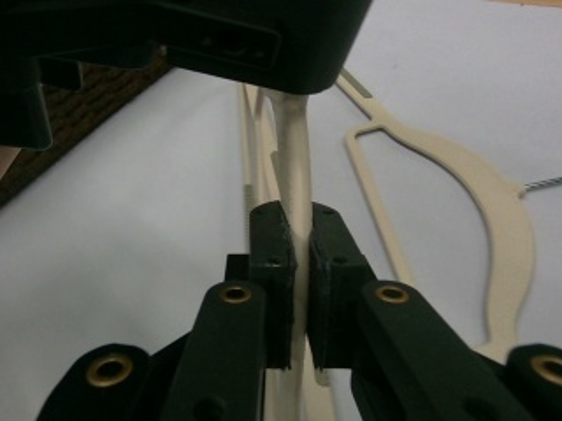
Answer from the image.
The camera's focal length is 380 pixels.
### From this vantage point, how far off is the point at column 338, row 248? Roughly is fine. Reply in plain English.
Estimated at 9 centimetres.

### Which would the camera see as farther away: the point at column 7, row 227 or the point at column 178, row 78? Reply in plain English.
The point at column 178, row 78 is farther.

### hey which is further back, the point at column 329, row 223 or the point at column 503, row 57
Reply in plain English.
The point at column 503, row 57, by depth.

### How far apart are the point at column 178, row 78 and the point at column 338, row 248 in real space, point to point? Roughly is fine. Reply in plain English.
Close to 31 centimetres.

